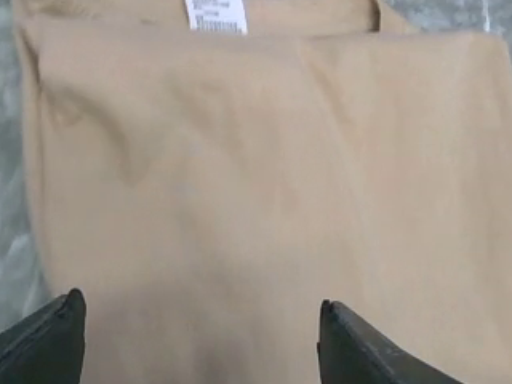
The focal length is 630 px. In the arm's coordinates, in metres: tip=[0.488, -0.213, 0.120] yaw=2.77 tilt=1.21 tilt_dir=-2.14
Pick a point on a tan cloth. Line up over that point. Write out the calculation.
Tan cloth: pixel (224, 184)
Where the gripper would land: (100, 345)
Gap right in the picture ≈ 0.042 m
Gap up in the picture ≈ 0.065 m
Picture right, in the arm's axes = (cos(yaw), sin(yaw)) = (cos(2.77), sin(2.77)) = (-0.932, 0.363)
Picture up, in the arm's axes = (-sin(yaw), cos(yaw)) = (-0.363, -0.932)
Move = gap right · picture right + gap up · picture up = 0.042 · (-0.932, 0.363) + 0.065 · (-0.363, -0.932) = (-0.063, -0.045) m
Goal = tip + move = (0.488, -0.213) + (-0.063, -0.045) = (0.425, -0.258) m
Distance to move = √((-0.063)² + (-0.045)²) = 0.077 m
Already lined up (within 0.02 m)? 0.077 ≥ 0.02, so no
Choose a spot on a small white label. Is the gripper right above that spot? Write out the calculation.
Small white label: pixel (215, 2)
Where the gripper would land: (100, 345)
Gap right in the picture ≈ 0.046 m
Gap up in the picture ≈ 0.163 m
Picture right, in the arm's axes = (cos(yaw), sin(yaw)) = (cos(2.77), sin(2.77)) = (-0.932, 0.363)
Picture up, in the arm's axes = (-sin(yaw), cos(yaw)) = (-0.363, -0.932)
Move = gap right · picture right + gap up · picture up = 0.046 · (-0.932, 0.363) + 0.163 · (-0.363, -0.932) = (-0.102, -0.135) m
Goal = tip + move = (0.488, -0.213) + (-0.102, -0.135) = (0.386, -0.348) m
Distance to move = √((-0.102)² + (-0.135)²) = 0.169 m
Lined up (within 0.02 m)? 0.169 ≥ 0.02, so no
